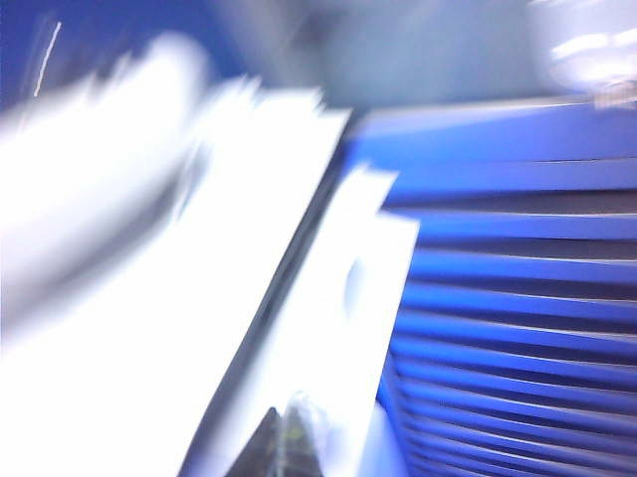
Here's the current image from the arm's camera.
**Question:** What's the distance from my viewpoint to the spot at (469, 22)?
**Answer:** 0.287 metres

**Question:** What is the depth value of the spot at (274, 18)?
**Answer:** 0.319 metres

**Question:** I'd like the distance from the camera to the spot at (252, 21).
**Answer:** 0.319 metres

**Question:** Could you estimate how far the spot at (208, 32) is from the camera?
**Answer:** 0.315 metres

